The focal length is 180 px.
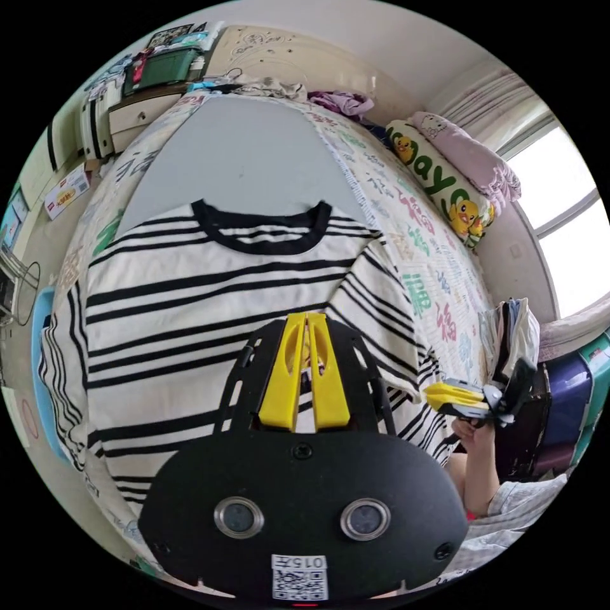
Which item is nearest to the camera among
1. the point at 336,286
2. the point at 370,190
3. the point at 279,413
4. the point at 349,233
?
the point at 279,413

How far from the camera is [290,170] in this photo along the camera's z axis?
318 millimetres

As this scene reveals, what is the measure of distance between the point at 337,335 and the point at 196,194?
0.298 meters

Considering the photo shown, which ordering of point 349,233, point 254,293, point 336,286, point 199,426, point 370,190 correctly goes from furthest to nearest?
1. point 370,190
2. point 349,233
3. point 336,286
4. point 254,293
5. point 199,426

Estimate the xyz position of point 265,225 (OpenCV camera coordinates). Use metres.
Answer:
(-0.060, -0.121, 0.235)

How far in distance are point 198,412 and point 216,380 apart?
0.130ft

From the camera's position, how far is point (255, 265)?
0.213 metres

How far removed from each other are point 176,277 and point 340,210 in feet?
0.979

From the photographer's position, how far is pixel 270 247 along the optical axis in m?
0.227

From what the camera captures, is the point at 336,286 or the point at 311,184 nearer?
the point at 336,286

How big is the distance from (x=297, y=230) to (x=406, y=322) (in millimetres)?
249

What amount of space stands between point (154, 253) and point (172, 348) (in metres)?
0.122

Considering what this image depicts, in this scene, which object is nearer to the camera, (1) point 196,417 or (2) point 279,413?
(2) point 279,413

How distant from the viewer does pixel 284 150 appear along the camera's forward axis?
34.3 cm

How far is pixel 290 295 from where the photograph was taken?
222 mm

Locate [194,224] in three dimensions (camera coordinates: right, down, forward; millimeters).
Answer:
(-147, -113, 191)

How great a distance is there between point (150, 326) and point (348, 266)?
286 mm

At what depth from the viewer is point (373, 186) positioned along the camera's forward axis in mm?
473

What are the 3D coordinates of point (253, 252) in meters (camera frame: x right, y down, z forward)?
(-0.069, -0.075, 0.217)

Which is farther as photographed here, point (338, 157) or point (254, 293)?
point (338, 157)

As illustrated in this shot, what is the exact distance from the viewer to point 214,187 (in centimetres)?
23.0

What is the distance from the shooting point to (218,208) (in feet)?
0.731

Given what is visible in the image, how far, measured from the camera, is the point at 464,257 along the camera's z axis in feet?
2.501
